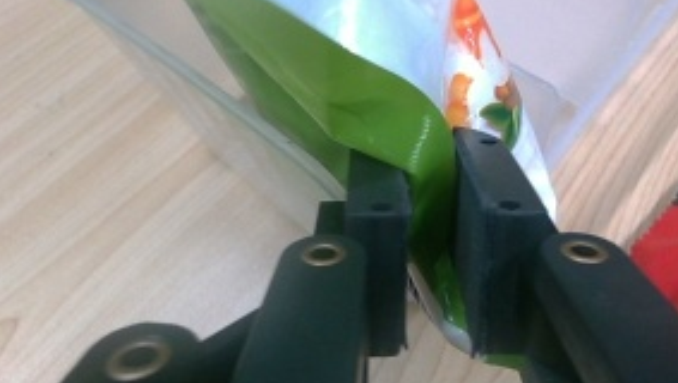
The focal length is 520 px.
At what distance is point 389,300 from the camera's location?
8.4cm

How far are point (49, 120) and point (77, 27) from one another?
58 mm

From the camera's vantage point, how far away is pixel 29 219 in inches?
8.76

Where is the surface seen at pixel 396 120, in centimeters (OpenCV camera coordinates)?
(1.1, -1.4, 10.0)

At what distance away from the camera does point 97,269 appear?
206 millimetres

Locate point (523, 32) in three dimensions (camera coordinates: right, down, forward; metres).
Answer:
(0.084, -0.072, 0.229)

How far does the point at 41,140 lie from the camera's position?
0.24m

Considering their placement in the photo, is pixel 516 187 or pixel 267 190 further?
pixel 267 190

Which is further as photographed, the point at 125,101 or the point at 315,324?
the point at 125,101

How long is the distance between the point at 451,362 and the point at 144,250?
122 mm

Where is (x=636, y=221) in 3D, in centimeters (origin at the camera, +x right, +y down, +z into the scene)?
(10.8, 1.1, 18.0)

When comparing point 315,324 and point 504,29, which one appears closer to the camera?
point 315,324

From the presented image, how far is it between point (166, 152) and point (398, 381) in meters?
0.14

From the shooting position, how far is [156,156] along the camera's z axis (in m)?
0.23

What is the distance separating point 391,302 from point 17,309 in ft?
0.58

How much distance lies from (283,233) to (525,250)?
0.13m

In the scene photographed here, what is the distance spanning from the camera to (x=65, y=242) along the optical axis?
21.4cm

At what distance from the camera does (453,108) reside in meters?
0.12

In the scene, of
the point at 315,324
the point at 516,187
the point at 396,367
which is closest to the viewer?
the point at 315,324

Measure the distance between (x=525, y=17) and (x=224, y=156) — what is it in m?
0.15

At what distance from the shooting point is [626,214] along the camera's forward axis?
0.18m

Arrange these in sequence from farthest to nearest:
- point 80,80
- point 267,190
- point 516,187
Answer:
1. point 80,80
2. point 267,190
3. point 516,187

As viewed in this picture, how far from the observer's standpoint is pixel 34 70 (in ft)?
0.87
